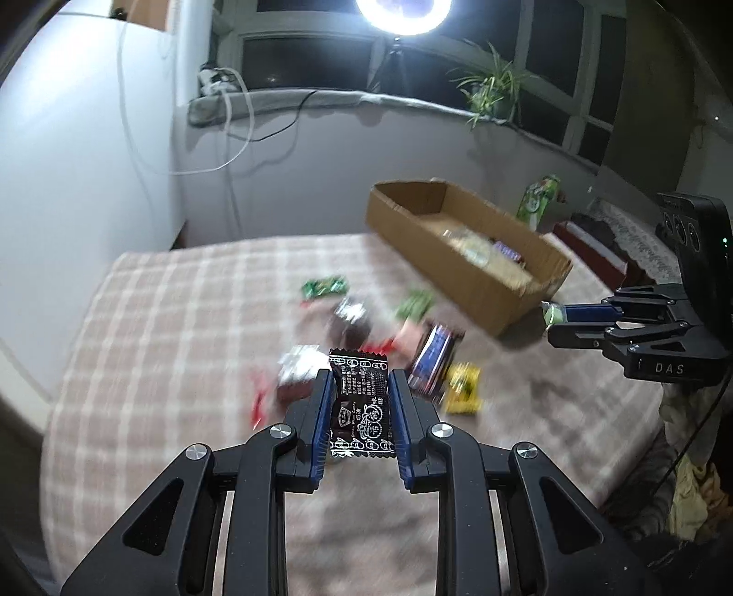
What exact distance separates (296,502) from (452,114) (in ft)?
2.791

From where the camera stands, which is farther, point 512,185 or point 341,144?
point 512,185

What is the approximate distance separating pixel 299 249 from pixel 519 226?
0.304 metres

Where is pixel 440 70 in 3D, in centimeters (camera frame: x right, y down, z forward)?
(22.5, -66.6, 57.2)

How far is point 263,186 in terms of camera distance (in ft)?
2.133

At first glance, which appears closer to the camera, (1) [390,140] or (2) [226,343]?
(2) [226,343]

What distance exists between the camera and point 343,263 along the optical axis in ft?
1.063

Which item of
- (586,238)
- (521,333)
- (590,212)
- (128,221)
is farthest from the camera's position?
(590,212)

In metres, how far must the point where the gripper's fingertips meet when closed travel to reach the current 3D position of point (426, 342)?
0.111

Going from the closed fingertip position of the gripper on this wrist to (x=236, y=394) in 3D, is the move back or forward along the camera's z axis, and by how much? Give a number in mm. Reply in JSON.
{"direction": "forward", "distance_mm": 58}

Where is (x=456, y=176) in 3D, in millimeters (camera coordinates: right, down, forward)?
(288, -388, 754)

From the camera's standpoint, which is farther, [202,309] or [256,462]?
[202,309]

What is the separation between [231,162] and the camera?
1.903ft

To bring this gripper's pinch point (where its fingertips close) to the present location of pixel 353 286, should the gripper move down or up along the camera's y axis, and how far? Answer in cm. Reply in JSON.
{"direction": "up", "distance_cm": 5.5}

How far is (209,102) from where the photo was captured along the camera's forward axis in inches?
17.75

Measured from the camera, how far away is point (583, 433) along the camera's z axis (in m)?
0.179

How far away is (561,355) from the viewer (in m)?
0.249

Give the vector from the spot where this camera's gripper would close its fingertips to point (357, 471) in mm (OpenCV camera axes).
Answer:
(-3, 72, 28)

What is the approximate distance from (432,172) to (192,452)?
0.832 meters

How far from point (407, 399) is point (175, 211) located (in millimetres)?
701

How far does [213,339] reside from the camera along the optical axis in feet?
0.729

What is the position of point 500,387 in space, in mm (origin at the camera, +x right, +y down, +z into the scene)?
(121, 71, 217)

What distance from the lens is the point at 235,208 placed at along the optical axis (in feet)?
2.183

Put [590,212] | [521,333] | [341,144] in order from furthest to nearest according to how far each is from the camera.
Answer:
[590,212]
[341,144]
[521,333]

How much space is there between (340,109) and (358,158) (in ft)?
0.467

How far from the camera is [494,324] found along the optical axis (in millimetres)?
253

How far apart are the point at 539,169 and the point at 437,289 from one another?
870 millimetres
